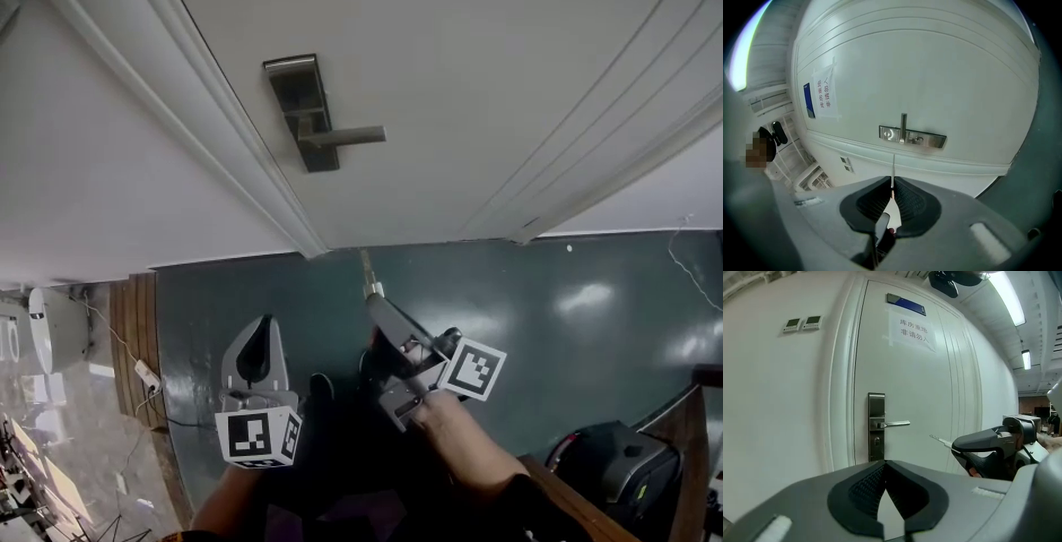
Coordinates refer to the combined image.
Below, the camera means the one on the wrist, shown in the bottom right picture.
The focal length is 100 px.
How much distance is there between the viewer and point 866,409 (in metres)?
0.40

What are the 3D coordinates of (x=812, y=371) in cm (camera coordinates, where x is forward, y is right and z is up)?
(31.2, -30.9, 14.5)

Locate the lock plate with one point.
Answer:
(877, 428)

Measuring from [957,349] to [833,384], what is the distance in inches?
33.79

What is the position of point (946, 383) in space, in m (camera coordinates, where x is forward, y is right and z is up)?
(0.567, 0.326, 0.142)

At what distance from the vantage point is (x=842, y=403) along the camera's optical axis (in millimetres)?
351

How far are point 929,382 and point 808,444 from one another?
63.6 centimetres

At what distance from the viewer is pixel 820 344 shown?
0.32m

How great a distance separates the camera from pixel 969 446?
133 mm

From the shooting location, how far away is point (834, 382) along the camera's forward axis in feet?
1.10

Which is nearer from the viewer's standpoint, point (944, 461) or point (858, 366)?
point (858, 366)

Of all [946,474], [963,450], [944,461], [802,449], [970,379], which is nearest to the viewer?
[946,474]

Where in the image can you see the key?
(942, 440)

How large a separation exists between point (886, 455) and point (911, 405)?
0.26 meters

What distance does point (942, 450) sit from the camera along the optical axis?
21.34 inches

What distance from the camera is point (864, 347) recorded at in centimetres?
40.0

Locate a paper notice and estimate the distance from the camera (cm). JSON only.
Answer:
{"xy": [911, 332], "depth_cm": 49.6}

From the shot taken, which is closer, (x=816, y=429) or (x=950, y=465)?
(x=816, y=429)

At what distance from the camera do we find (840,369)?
0.35m
